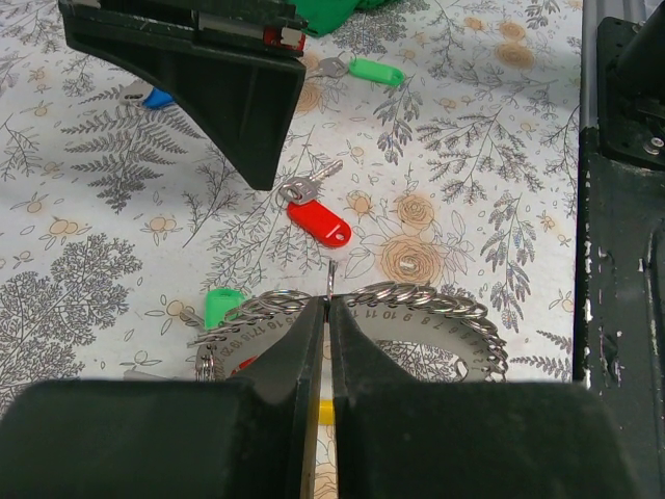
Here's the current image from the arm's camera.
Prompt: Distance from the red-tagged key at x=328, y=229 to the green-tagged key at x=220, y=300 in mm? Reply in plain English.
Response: That's roughly 81 millimeters.

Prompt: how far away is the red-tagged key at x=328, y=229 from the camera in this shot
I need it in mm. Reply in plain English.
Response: Around 259 millimeters.

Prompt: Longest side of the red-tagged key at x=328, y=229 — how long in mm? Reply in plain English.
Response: It comes to about 47 millimeters.

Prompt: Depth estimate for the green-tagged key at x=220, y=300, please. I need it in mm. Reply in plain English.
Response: The depth is 225 millimeters.

